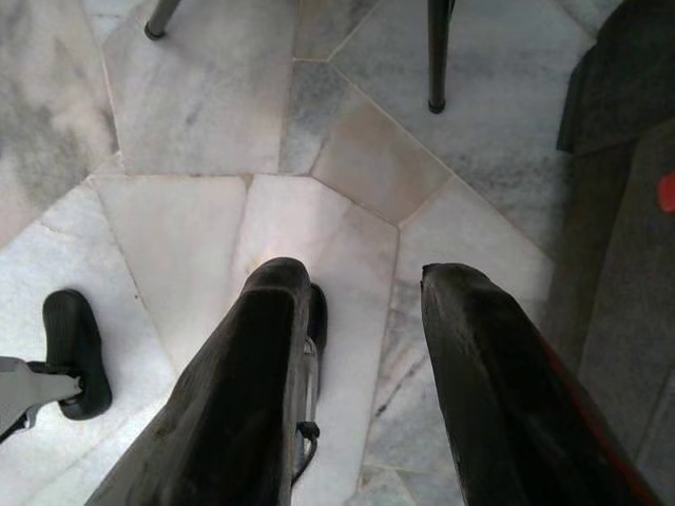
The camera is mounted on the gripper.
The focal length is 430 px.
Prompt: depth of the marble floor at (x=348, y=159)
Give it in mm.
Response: about 632 mm

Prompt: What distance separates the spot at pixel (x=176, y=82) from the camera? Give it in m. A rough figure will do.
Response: about 0.63 m

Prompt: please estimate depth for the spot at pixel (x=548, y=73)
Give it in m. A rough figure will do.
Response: about 0.62 m

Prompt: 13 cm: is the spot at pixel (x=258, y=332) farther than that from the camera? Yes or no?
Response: no

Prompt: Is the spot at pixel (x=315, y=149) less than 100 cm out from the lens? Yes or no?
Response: yes

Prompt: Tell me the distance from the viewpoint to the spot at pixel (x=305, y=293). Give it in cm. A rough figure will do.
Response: about 10 cm

